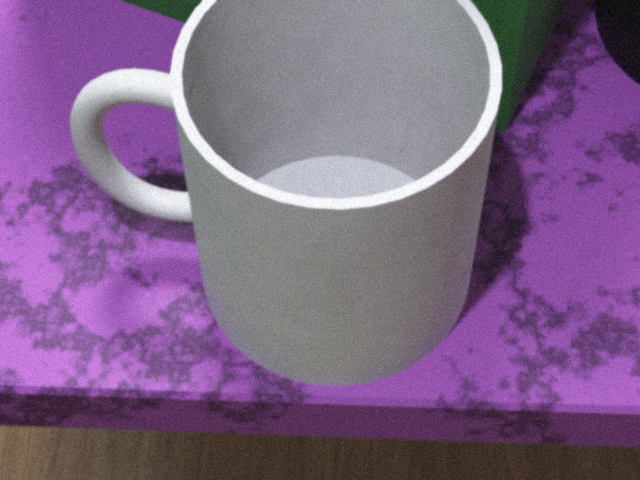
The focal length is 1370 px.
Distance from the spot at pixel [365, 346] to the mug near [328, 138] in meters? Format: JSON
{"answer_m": 0.088}
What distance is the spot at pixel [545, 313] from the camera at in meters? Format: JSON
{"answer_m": 0.453}
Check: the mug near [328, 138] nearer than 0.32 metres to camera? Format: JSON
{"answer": false}
